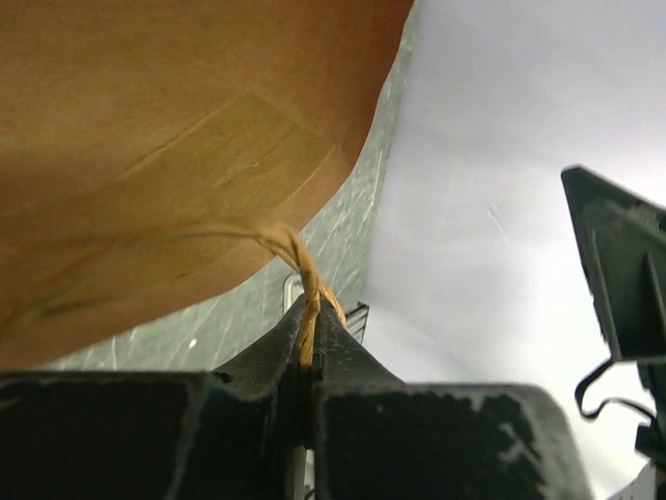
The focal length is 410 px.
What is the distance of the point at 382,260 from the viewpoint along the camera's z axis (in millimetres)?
838

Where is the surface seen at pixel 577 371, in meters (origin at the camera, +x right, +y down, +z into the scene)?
(0.418, 0.202, 0.687)

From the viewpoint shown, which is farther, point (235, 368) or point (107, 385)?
point (235, 368)

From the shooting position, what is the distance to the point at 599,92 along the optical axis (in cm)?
61.3

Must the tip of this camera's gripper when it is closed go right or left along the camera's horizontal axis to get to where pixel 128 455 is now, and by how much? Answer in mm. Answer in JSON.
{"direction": "left", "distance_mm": 17}

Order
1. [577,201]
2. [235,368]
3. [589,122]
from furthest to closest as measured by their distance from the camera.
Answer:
[589,122]
[577,201]
[235,368]

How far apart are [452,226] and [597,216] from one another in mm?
565

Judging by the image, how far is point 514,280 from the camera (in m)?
0.714

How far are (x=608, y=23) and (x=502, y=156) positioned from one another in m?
0.233

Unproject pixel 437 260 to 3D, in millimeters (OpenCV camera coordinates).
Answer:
(202, 15, 779)

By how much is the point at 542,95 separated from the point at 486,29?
14.8cm

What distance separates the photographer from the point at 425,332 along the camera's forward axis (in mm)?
816

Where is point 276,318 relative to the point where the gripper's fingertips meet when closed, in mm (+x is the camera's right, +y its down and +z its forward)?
(-79, 73, 422)

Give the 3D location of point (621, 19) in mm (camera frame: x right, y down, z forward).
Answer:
(424, -341, 590)

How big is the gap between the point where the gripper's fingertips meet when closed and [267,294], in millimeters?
399

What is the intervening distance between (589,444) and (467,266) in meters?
0.361

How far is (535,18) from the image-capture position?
25.28 inches

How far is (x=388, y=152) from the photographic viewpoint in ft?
2.427

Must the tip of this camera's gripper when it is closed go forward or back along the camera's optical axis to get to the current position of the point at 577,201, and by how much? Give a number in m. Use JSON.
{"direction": "forward", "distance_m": 0.133}

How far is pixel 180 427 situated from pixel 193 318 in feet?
1.379

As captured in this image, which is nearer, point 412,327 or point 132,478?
point 132,478

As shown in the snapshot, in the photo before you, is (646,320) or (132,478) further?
(646,320)

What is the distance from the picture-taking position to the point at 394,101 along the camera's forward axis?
697mm

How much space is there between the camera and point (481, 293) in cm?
74.7

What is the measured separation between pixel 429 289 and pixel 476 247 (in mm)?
122

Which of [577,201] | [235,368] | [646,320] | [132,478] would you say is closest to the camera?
[132,478]

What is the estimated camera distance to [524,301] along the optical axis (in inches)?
28.00
